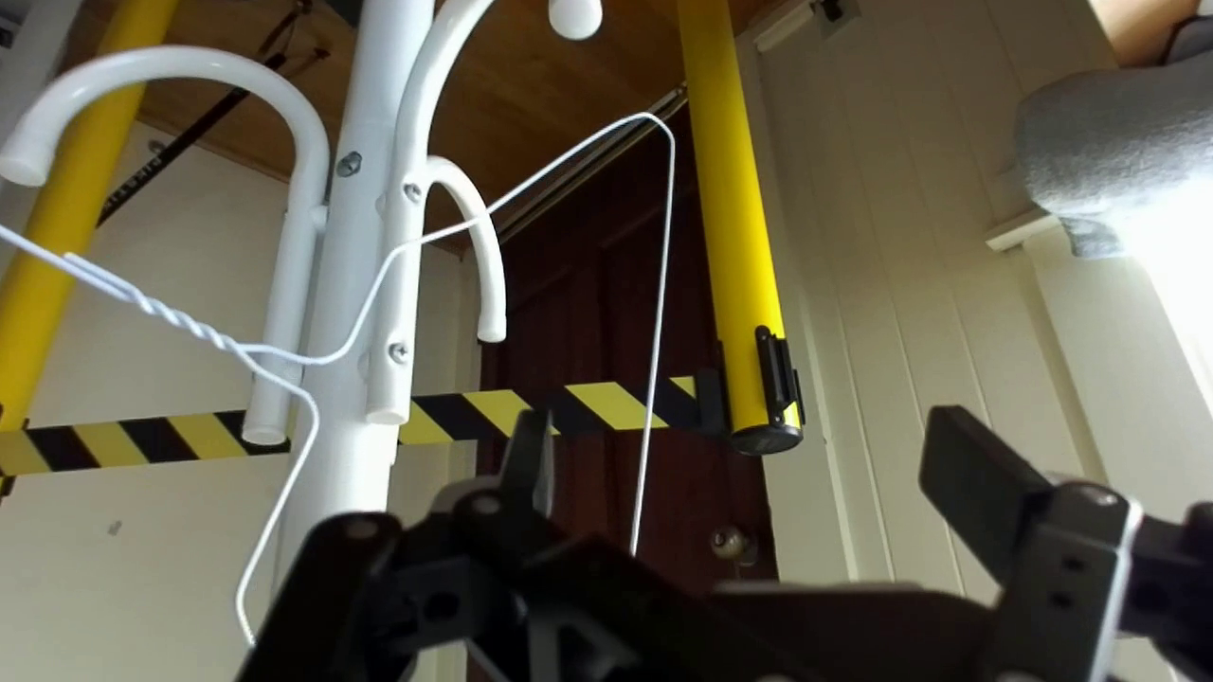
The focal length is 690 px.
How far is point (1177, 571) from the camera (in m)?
0.111
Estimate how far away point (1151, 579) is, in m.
0.112
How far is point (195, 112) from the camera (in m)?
1.635
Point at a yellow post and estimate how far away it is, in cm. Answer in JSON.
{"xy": [760, 377], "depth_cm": 62.6}
